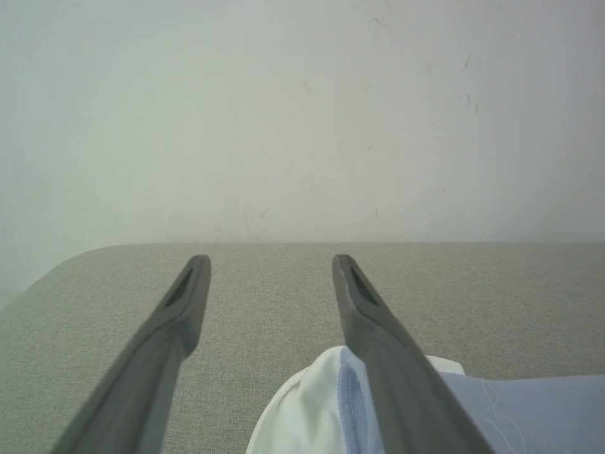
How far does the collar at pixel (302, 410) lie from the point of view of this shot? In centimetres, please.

21.8 centimetres

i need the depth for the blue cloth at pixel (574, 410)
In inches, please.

8.8 inches

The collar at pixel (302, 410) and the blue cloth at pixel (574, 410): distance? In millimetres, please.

192 millimetres

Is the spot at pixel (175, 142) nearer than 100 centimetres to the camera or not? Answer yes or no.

yes

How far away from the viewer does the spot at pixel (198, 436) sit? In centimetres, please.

21.2 centimetres

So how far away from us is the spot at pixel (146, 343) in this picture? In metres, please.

0.068 metres

